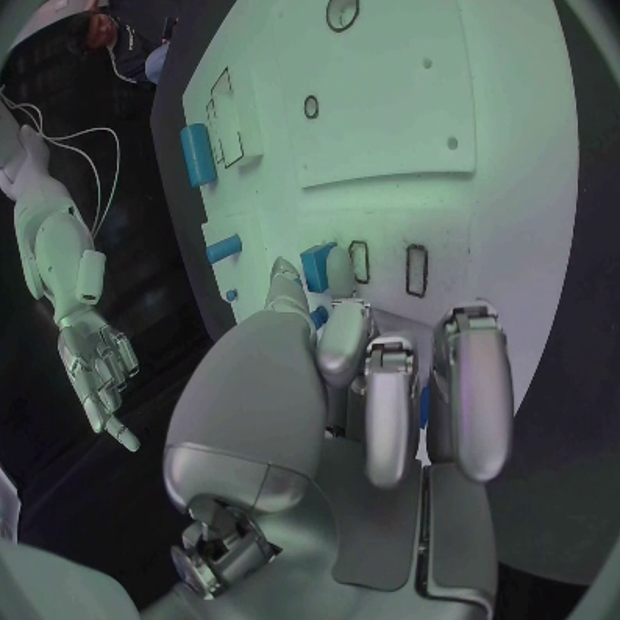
Can you tell me whether the surface at x=302, y=130 or the surface at x=260, y=205 is closer to the camera?
A. the surface at x=302, y=130
B. the surface at x=260, y=205
A. the surface at x=302, y=130
Can you tell me whether the surface at x=414, y=97 or the surface at x=144, y=169 is closer to the camera?
A. the surface at x=144, y=169
B. the surface at x=414, y=97
B. the surface at x=414, y=97
Can you tell me whether the surface at x=199, y=177 or the surface at x=328, y=139 is closer to the camera?
A. the surface at x=199, y=177
B. the surface at x=328, y=139
B. the surface at x=328, y=139
What is the direct line distance between the surface at x=199, y=177 and the surface at x=302, y=130?
A. 152 mm
B. 98 mm
C. 63 mm
A. 152 mm
So how far away from us is the surface at x=155, y=484 in this picture?
A. 481 mm
B. 925 mm
C. 1780 mm
D. 250 mm
A. 481 mm
Distance from the surface at x=260, y=205 to the surface at x=155, y=484?
A. 3552 mm
B. 1630 mm
C. 7743 mm
D. 748 mm
D. 748 mm
